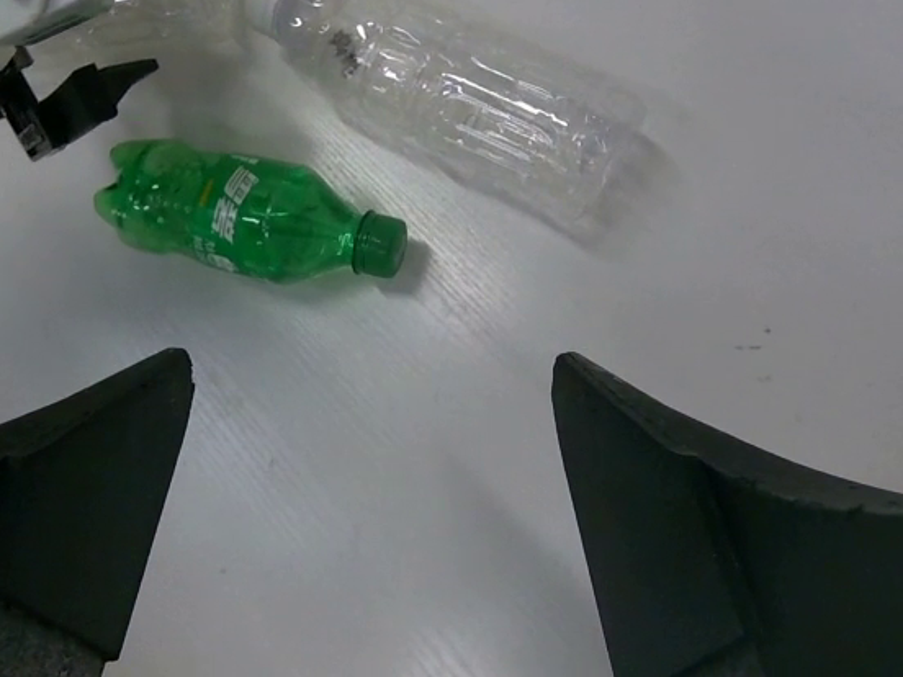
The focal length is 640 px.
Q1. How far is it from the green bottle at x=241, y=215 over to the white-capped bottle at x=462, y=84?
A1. approx 13.5cm

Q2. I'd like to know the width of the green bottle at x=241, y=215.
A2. I'd estimate 5.6cm.

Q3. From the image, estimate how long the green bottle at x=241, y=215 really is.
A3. Around 15.9cm long.

